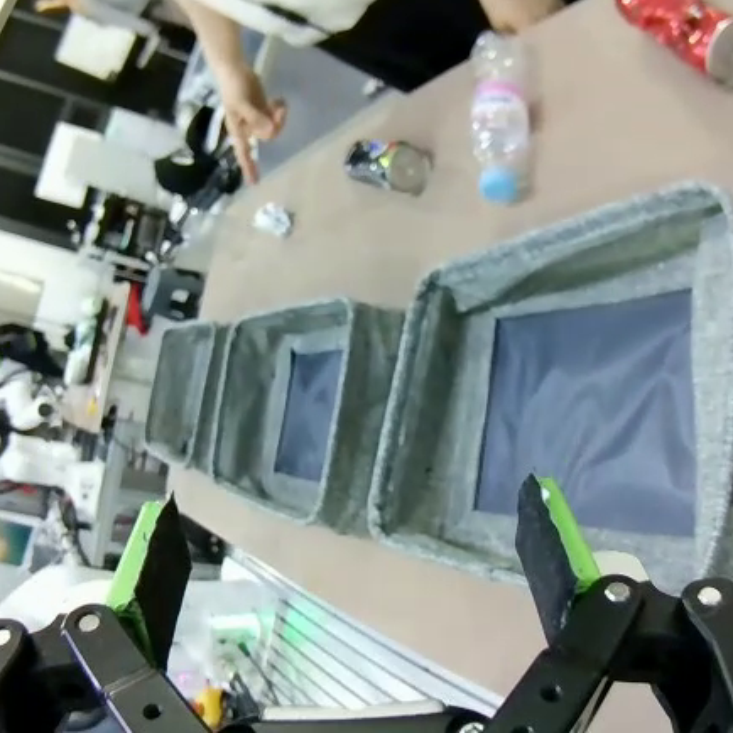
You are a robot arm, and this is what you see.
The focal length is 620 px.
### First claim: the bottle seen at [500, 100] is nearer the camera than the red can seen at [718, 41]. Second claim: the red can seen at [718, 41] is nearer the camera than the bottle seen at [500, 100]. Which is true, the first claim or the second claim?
the second claim

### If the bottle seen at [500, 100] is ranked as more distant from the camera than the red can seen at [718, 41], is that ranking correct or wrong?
correct

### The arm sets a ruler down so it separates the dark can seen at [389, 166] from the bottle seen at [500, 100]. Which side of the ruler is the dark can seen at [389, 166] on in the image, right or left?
left

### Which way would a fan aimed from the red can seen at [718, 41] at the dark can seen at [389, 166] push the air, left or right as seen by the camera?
left

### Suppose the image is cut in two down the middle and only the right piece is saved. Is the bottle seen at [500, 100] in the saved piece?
yes

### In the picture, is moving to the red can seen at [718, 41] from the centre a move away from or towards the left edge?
away from

